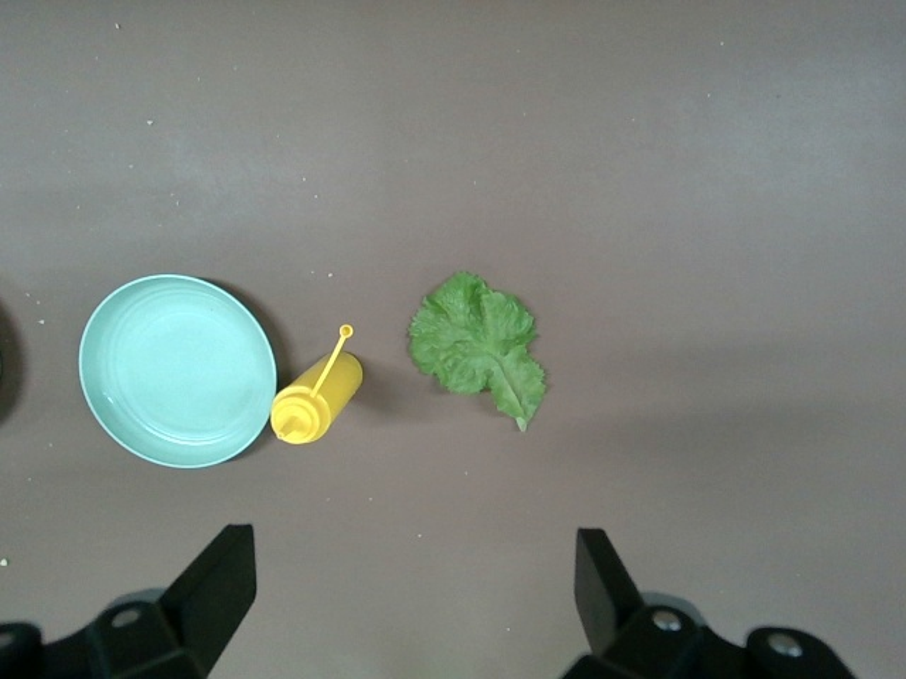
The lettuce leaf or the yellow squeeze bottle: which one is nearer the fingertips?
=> The yellow squeeze bottle.
